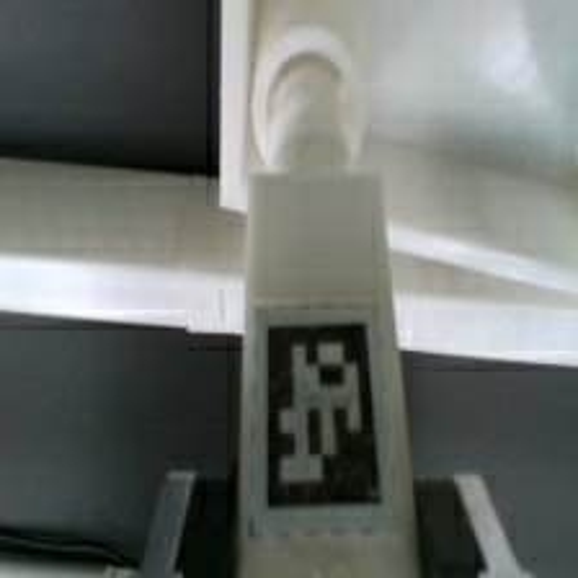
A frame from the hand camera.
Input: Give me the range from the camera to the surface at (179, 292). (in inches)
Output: Roughly 6.1 inches
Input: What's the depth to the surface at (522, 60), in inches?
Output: Roughly 5.4 inches
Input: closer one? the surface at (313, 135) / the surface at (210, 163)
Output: The surface at (313, 135)
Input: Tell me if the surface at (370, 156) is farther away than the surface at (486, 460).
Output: No
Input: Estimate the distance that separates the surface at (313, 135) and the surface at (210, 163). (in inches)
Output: Roughly 3.3 inches
